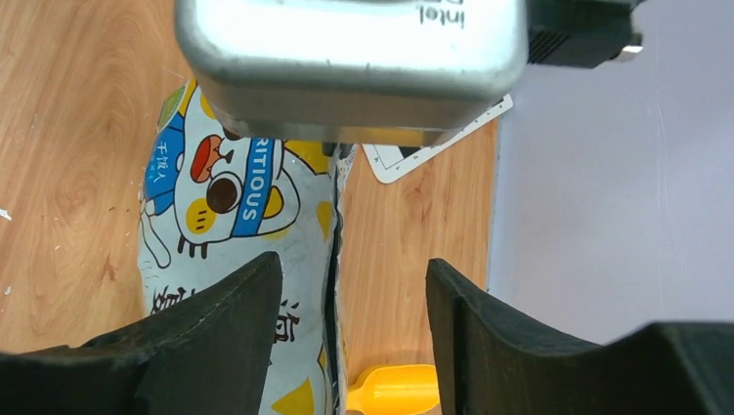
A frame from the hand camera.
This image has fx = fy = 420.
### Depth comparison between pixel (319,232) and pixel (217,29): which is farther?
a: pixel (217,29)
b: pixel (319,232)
b: pixel (319,232)

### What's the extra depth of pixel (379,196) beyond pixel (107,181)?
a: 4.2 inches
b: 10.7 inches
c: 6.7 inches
c: 6.7 inches

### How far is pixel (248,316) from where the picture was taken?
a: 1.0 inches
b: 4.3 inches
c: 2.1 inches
b: 4.3 inches

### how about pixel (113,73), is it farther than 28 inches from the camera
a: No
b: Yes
a: No

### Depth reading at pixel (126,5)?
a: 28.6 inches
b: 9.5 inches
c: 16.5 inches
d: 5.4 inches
c: 16.5 inches

